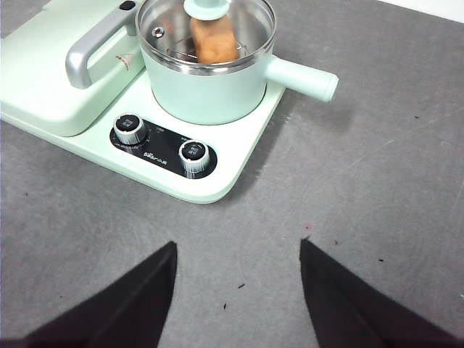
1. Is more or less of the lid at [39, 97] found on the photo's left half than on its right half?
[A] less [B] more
[B] more
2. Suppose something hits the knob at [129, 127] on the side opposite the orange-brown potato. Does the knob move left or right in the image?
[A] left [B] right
[B] right
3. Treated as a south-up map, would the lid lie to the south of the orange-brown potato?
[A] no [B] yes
[A] no
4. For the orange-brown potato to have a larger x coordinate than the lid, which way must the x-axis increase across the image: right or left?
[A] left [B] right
[B] right
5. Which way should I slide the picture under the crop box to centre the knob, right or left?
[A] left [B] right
[B] right
